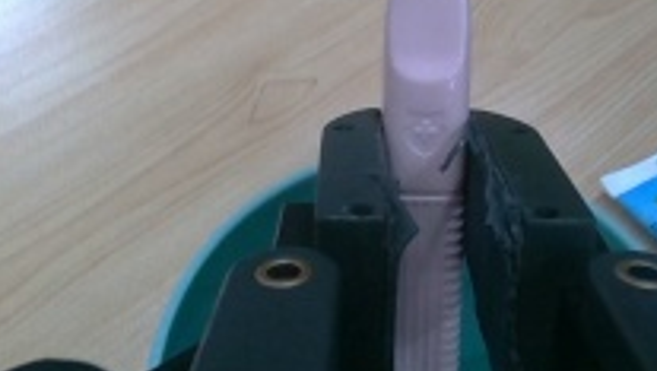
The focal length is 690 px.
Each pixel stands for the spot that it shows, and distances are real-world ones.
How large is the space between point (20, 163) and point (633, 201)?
209 mm

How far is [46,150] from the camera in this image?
0.806ft

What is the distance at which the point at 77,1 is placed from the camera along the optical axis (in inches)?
11.24

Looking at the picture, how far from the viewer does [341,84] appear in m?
0.266

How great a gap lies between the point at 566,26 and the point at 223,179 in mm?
160

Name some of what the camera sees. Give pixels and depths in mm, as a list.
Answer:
- toothbrush (430,36): 90 mm

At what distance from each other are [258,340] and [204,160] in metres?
0.184

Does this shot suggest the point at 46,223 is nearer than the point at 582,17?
Yes

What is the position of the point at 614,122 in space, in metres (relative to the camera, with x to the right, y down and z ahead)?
(0.111, -0.025, 0.260)

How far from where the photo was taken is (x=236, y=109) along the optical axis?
0.258 metres

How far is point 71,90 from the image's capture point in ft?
0.854

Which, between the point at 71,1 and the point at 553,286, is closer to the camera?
the point at 553,286

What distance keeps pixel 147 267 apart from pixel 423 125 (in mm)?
150

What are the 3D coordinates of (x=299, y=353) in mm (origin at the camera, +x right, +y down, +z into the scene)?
(-3, 16, 65)

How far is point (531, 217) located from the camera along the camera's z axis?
77 millimetres

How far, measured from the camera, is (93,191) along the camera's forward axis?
9.33 inches

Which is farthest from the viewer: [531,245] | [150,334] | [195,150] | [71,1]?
[71,1]

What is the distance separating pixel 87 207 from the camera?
234 millimetres
